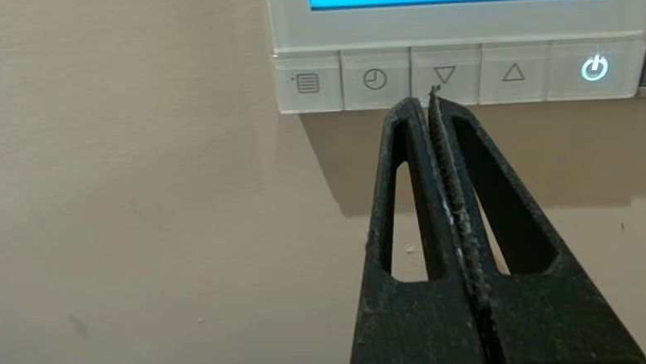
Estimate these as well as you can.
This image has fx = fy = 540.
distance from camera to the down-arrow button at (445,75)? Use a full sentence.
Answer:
The distance between the lens and the down-arrow button at (445,75) is 11.6 centimeters.
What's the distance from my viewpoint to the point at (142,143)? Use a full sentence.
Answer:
Measured from the camera, the point at (142,143) is 15.0 centimeters away.
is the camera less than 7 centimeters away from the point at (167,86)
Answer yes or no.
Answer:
No
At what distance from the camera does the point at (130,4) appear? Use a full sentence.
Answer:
Relative to the camera, the point at (130,4) sits at a depth of 12.9 centimeters.
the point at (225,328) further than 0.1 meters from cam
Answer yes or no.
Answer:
Yes
